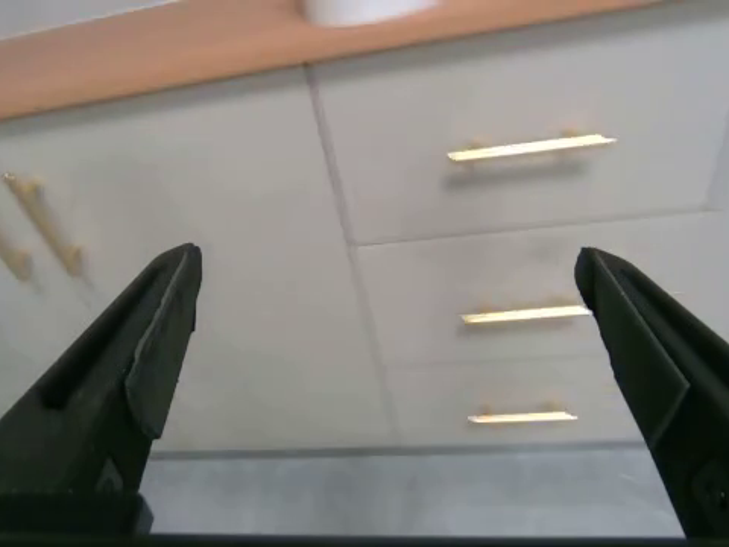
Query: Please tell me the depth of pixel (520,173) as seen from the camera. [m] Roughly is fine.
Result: Roughly 0.52 m
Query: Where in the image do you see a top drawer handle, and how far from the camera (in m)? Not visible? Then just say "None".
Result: (530,148), 0.50 m
